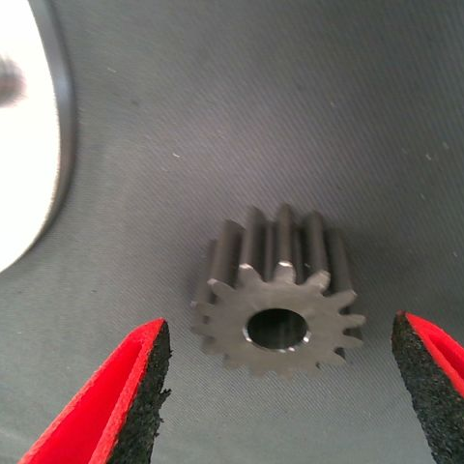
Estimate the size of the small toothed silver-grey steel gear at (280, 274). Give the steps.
Actual size ~ 4.3 cm
Opposite edges: (277, 372), (283, 205)
Size in the image = sqrt((283 - 277)**2 + (372 - 205)**2) = 167 px
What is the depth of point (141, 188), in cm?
9.6
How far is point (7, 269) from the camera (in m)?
0.114
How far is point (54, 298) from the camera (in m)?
0.120
